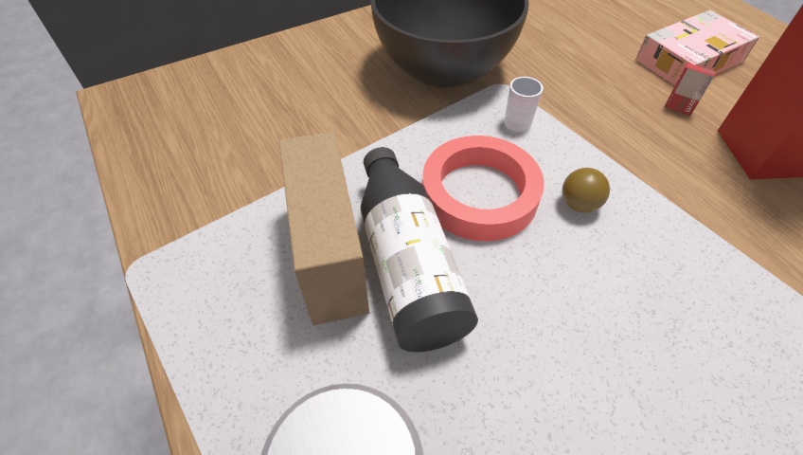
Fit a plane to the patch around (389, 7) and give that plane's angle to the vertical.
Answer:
17 degrees
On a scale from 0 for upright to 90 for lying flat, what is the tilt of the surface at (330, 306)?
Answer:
0 degrees
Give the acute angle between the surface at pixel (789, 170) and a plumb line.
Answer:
0 degrees
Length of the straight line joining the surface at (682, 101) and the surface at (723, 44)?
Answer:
102 mm
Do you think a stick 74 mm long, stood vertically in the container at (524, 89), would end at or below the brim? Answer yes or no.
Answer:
No
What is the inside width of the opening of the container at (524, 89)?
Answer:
29 mm
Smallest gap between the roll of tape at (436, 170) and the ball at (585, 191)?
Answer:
17 mm
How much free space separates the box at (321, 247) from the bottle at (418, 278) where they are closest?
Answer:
9 mm
